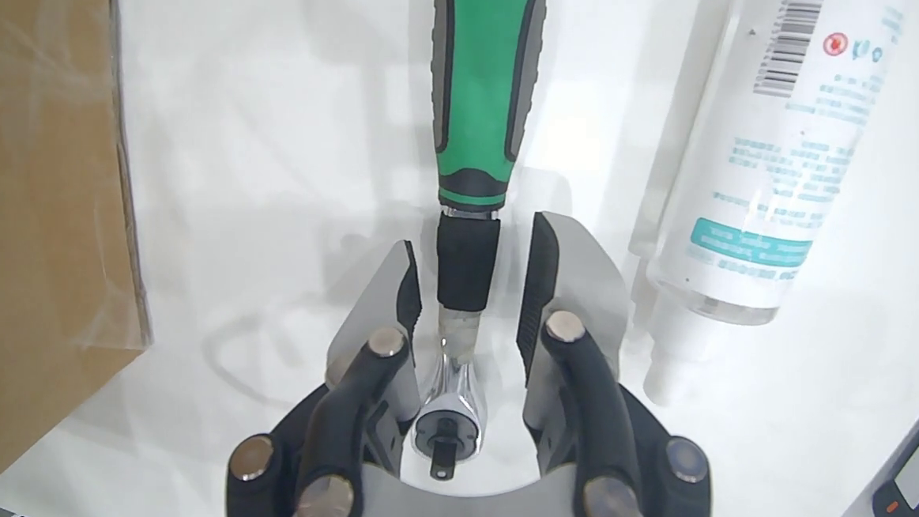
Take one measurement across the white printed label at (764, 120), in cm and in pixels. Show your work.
Real span: about 3.8 cm
Opposite edges: (707, 101), (853, 151)
Apparent span = sqrt((853 - 707)^2 + (151 - 101)^2) = 154 px
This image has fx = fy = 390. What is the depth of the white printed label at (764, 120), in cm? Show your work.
Distance from the camera = focal length * real span / apparent span = 390 * 3.8 / 154 = 9.6 cm
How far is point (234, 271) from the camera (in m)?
0.151
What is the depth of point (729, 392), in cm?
16.3
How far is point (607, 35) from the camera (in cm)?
11.4
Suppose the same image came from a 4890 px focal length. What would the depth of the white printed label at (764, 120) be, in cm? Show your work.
Distance from the camera = focal length * real span / apparent span = 4890 * 3.8 / 154 = 120.7 cm
